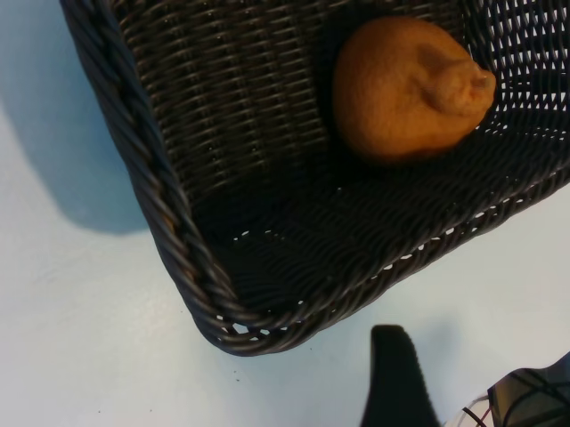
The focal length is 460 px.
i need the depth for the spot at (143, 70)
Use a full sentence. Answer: Seen from the camera, the spot at (143, 70) lies at a depth of 15.7 centimeters.
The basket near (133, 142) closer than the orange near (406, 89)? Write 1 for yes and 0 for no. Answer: 1
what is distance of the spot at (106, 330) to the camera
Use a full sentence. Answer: Measured from the camera, the spot at (106, 330) is 17.0 centimeters away.
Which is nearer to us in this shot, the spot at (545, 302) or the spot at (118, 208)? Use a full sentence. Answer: Comparing the spot at (545, 302) with the spot at (118, 208), the nearer to the camera is the spot at (118, 208).
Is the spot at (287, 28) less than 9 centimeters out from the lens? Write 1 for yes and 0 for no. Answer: 0
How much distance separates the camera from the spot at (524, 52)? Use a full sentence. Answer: The distance between the lens and the spot at (524, 52) is 21.1 centimeters.
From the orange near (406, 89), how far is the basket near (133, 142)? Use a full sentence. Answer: The estimated distance from the basket near (133, 142) to the orange near (406, 89) is 10.7 centimeters.
